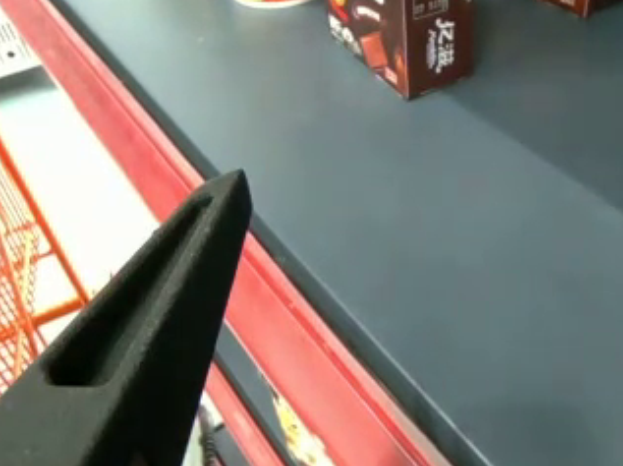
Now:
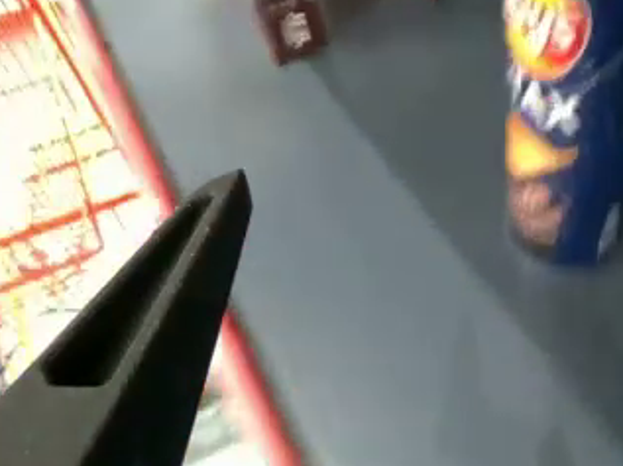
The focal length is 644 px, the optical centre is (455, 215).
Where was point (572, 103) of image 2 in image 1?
out of view
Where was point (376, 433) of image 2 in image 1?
out of view
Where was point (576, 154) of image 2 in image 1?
out of view
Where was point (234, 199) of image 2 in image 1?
on the gripper
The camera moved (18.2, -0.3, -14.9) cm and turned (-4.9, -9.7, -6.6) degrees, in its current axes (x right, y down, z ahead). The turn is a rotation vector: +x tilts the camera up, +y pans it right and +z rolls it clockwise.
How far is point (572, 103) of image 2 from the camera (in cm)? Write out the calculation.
Match in image 1: out of view, so can't triangulate
Depth ≈ 27.0 cm
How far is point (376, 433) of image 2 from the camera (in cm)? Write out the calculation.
Match in image 1: out of view, so can't triangulate
Depth ≈ 32.2 cm
